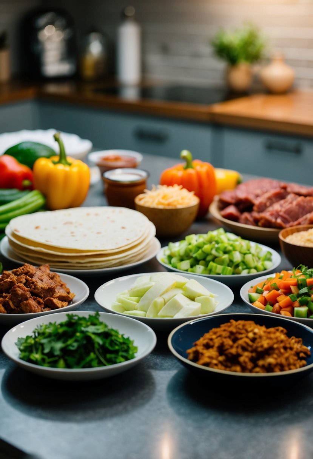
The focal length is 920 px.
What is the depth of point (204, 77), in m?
2.905
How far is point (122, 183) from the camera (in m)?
1.580
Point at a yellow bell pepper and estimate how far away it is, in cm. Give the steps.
Location: (62, 179)
Edges: (53, 136), (74, 206)
Apparent size = √((74 − 53)² + (206 − 136)²) = 73 px
Actual size ≈ 12.7 cm
Distance from the camera = focal length × actual size ÷ apparent size = 920 × 12.7 ÷ 73 = 160.1 cm
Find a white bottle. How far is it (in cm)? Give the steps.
Location: (129, 49)
Edges: (129, 6), (129, 84)
Apparent size = 84 − 6 = 78 px
Actual size ≈ 24.9 cm
Distance from the camera = focal length × actual size ÷ apparent size = 920 × 24.9 ÷ 78 = 293.7 cm
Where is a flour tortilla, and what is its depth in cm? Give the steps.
Location: (80, 254)
Edges: (13, 249), (152, 238)
Apparent size = √((152 − 13)² + (249 − 238)²) = 139 px
Actual size ≈ 20.5 cm
Distance from the camera = focal length × actual size ÷ apparent size = 920 × 20.5 ÷ 139 = 135.7 cm
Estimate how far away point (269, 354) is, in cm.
108.1
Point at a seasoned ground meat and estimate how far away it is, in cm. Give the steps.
Location: (249, 348)
Edges: (188, 349), (310, 352)
Apparent size = √((310 − 188)² + (352 − 349)²) = 122 px
Actual size ≈ 14.3 cm
Distance from the camera = focal length × actual size ÷ apparent size = 920 × 14.3 ÷ 122 = 107.8 cm
